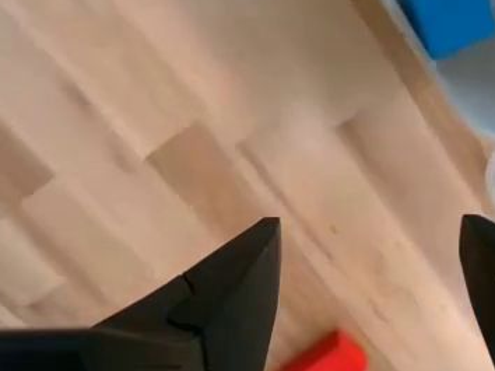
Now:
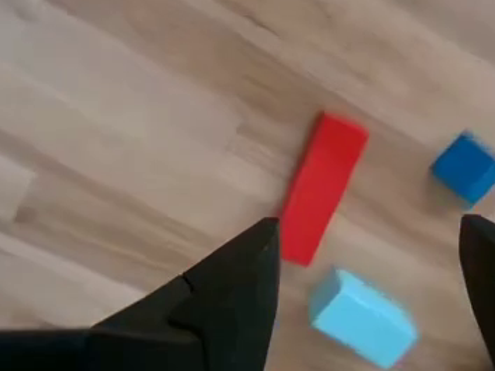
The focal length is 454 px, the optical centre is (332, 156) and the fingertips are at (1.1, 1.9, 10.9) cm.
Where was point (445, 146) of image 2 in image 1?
out of view
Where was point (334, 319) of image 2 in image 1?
out of view
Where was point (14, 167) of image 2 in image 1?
[47, 268]
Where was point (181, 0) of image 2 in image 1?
[264, 206]
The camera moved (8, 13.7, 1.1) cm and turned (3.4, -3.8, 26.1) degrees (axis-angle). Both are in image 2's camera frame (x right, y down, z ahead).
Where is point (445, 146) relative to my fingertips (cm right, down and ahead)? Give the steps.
Same point in image 1: out of view, so can't triangulate
Estimated depth ≈ 28.5 cm
Right of the camera = (x − centre x) × depth ÷ focal length = (445 − 332) × 28.5 ÷ 454 = 7.1 cm
Down from the camera = (y − centre y) × depth ÷ focal length = (146 − 156) × 28.5 ÷ 454 = -0.6 cm
Offset = (right, down, depth) − fingertips = (7.1, -0.6, 28.5) − (1.1, 1.9, 10.9) = (6.0, -2.5, 17.6) cm
Between the fingers? no
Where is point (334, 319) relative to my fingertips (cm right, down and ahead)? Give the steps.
Same point in image 1: out of view, so can't triangulate
Estimated depth ≈ 26.6 cm
Right of the camera = (x − centre x) × depth ÷ focal length = (334 − 332) × 26.6 ÷ 454 = 0.1 cm
Down from the camera = (y − centre y) × depth ÷ focal length = (319 − 156) × 26.6 ÷ 454 = 9.6 cm
Offset = (right, down, depth) − fingertips = (0.1, 9.6, 26.6) − (1.1, 1.9, 10.9) = (-1.0, 7.7, 15.7) cm
Between the fingers? no
